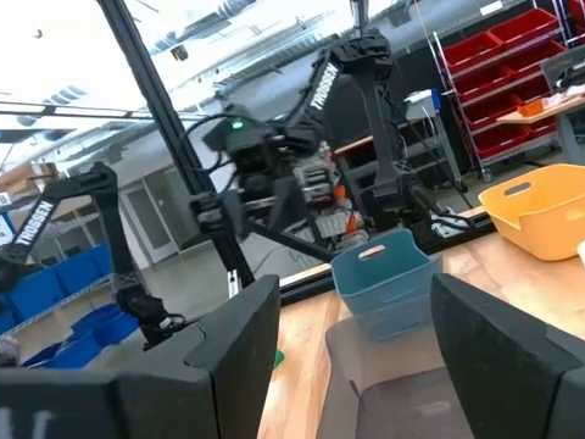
### If I'm looking through this camera, how far away is point <328, 21>, in feet?
14.2

### I'd like to know which is nearer the camera: point <541, 405> or point <84, 240>.
point <541, 405>

### How far does the camera sit from point <569, 109>, in feet?
6.7

